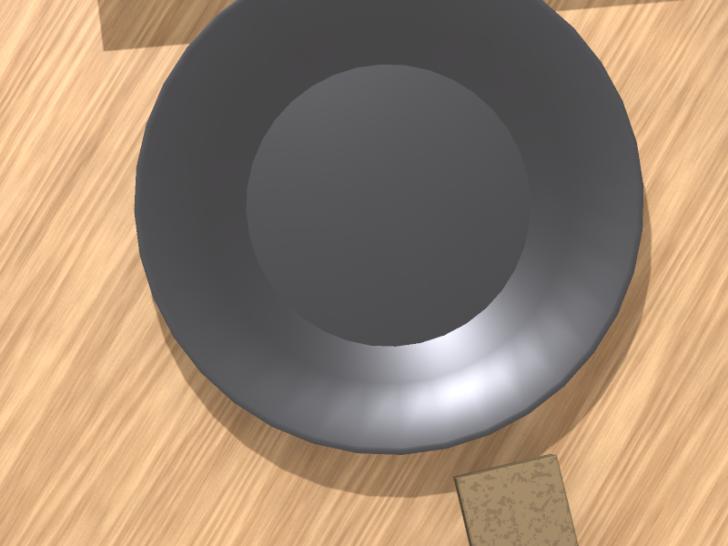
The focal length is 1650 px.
(1) Measure the spot at pixel (645, 371) to the plate at pixel (389, 214), straight line.
(A) 13 cm (B) 9 cm
Solution: (A)
(2) Quick check: how far is the spot at pixel (641, 210) from the spot at pixel (326, 404)?
(A) 29 cm (B) 16 cm
Solution: (B)
(3) How far is the spot at pixel (470, 412) located from the spot at pixel (379, 304)?
(A) 6 cm (B) 25 cm (C) 12 cm
Solution: (A)
(4) How far is the plate at pixel (389, 214) from where the picture was taken?
(A) 339 cm (B) 158 cm (C) 74 cm (D) 34 cm
Solution: (C)
(5) Distance, the spot at pixel (724, 54) to the spot at pixel (130, 254)?
(A) 28 cm (B) 13 cm
Solution: (A)
(6) What's the distance from my viewpoint to the spot at pixel (645, 371)?
(A) 73 cm (B) 145 cm
Solution: (A)
(7) Tell me how far into the scene the spot at pixel (379, 304) sits, measured from the camera.
(A) 19 cm (B) 73 cm (C) 46 cm (D) 29 cm
Solution: (B)
(8) Depth reading at the spot at pixel (470, 412)?
(A) 44 cm (B) 28 cm (C) 71 cm (D) 17 cm
Solution: (C)
